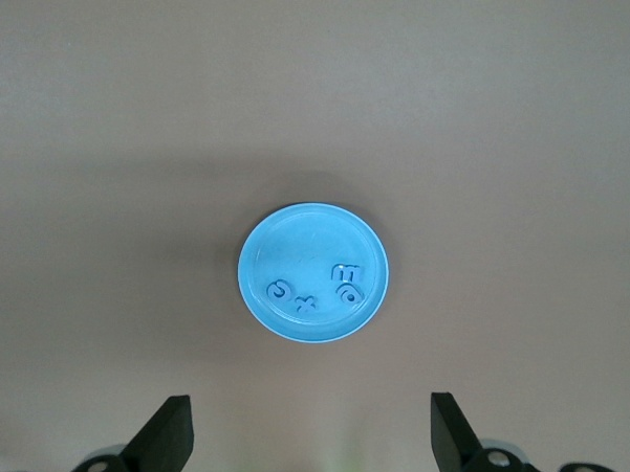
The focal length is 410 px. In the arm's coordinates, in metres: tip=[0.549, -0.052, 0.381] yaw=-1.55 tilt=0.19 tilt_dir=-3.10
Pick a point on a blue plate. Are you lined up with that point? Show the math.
Blue plate: at (295, 241)
Where the gripper would land: (324, 211)
Gap right in the image ~ -0.040 m
Gap up in the image ~ -0.040 m
Image right, in the arm's axes = (cos(yaw), sin(yaw)) = (cos(-1.55), sin(-1.55)) = (0.021, -1.000)
Image up, in the arm's axes = (-sin(yaw), cos(yaw)) = (1.000, 0.021)
Move = gap right * image right + gap up * image up = -0.040 * (0.021, -1.000) + (-0.040) * (1.000, 0.021) = (-0.041, 0.039) m
New position = tip + move = (0.549, -0.052) + (-0.041, 0.039) = (0.508, -0.013) m
Length of the move = sqrt((-0.041)**2 + 0.039**2) = 0.057 m
Lined up (within 0.02 m)? 0.057 >= 0.02, so no
